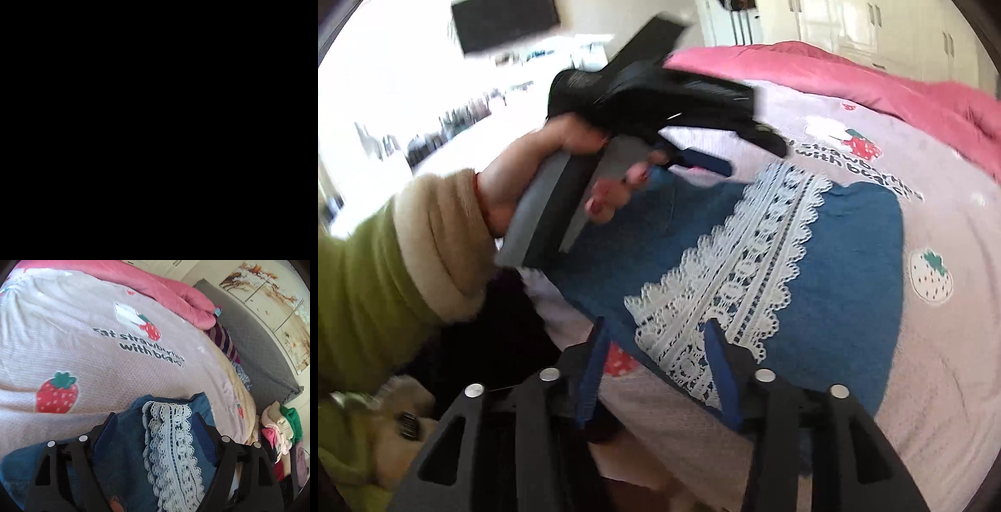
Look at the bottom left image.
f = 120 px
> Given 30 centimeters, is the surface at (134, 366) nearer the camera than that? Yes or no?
Yes.
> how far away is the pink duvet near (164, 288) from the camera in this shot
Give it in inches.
Approximately 19 inches.
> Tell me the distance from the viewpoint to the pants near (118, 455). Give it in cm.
Approximately 11 centimeters.
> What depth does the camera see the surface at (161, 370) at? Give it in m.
Approximately 0.23 meters.
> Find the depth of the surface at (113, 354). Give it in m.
Approximately 0.18 meters.
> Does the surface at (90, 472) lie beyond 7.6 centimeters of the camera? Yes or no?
No.
